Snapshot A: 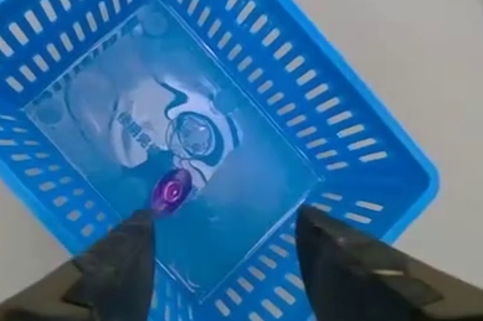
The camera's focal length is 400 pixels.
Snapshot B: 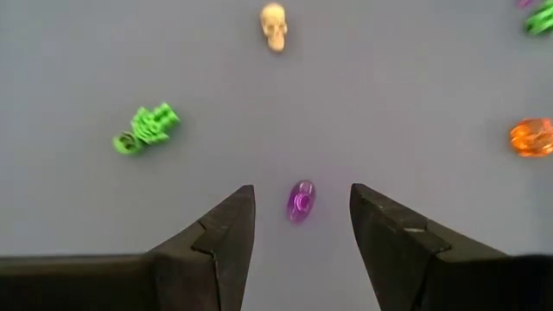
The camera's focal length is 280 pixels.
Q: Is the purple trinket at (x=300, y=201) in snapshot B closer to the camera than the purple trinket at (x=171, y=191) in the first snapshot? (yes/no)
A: yes
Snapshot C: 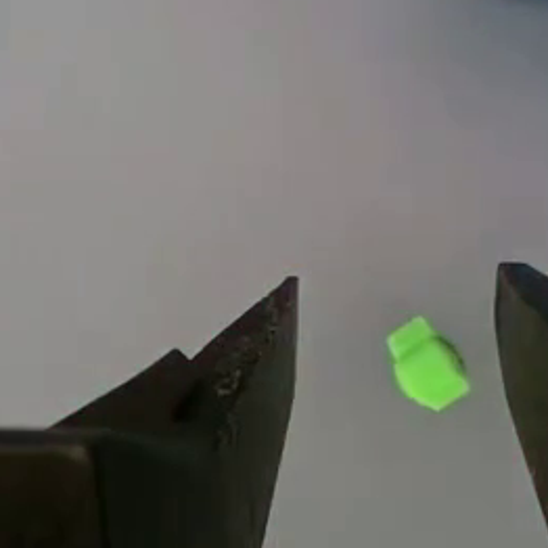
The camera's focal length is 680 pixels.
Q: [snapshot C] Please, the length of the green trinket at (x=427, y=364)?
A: 2.2 cm
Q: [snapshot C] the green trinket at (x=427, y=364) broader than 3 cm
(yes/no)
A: no
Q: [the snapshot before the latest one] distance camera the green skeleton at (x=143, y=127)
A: 14.8 cm
